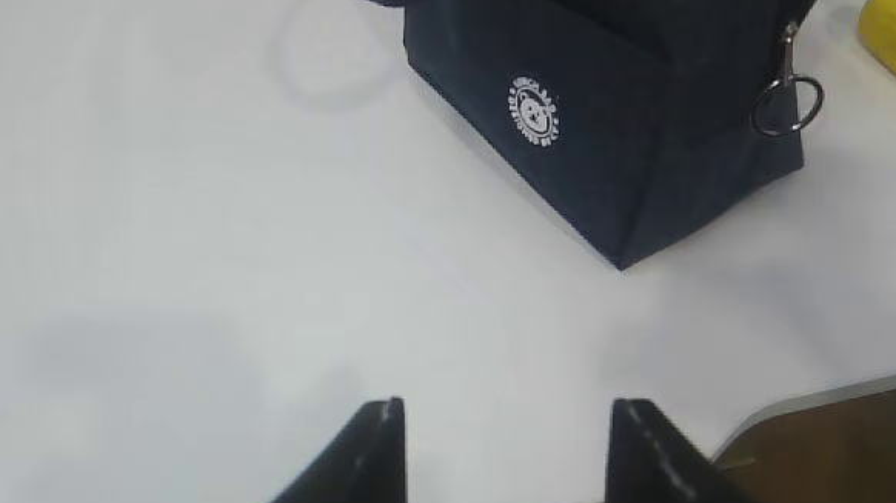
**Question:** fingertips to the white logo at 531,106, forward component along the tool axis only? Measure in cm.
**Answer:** 27.1

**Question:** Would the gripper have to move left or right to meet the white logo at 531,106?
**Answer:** right

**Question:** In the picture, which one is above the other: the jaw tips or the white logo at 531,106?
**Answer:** the white logo at 531,106

